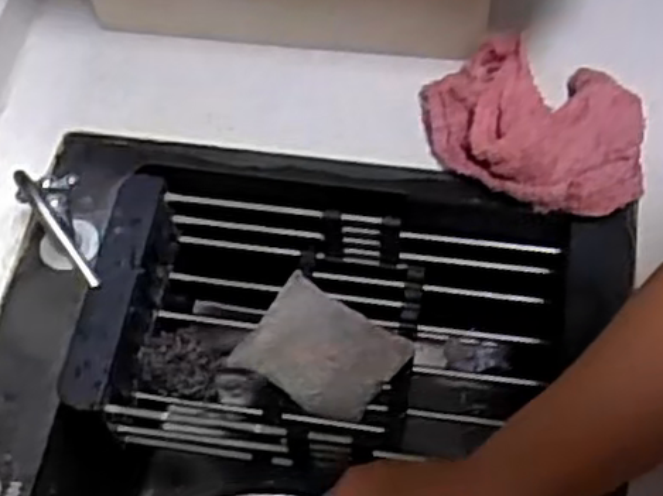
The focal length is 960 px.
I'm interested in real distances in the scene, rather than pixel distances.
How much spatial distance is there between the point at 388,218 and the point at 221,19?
201 mm

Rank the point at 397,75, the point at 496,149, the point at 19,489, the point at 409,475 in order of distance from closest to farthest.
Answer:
the point at 409,475
the point at 19,489
the point at 496,149
the point at 397,75

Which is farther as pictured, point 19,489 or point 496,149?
point 496,149

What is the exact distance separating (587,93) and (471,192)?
10.6cm

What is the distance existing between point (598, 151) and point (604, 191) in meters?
0.03

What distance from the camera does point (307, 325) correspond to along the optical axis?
725 millimetres

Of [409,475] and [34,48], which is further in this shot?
[34,48]

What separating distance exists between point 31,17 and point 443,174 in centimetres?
35.8

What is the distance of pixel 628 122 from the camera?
0.70 m

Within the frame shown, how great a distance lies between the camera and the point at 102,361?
0.65 m

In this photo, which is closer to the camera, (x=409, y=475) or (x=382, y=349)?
(x=409, y=475)

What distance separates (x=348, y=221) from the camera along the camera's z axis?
717 mm

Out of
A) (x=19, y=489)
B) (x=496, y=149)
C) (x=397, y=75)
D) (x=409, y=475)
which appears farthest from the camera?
(x=397, y=75)

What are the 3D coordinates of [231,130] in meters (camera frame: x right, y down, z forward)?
(-0.076, -0.088, 0.732)

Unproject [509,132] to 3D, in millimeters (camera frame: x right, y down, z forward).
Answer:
(123, -80, 672)

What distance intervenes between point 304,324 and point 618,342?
0.31m

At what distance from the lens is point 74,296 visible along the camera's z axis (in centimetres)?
67.9

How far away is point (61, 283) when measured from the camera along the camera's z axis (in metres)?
0.69

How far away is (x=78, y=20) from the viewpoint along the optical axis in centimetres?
79.0

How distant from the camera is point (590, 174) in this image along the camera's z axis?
0.67 m

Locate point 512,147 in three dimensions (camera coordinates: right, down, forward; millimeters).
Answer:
(124, -69, 666)

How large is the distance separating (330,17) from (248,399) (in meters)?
0.29

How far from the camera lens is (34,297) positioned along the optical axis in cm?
68.0
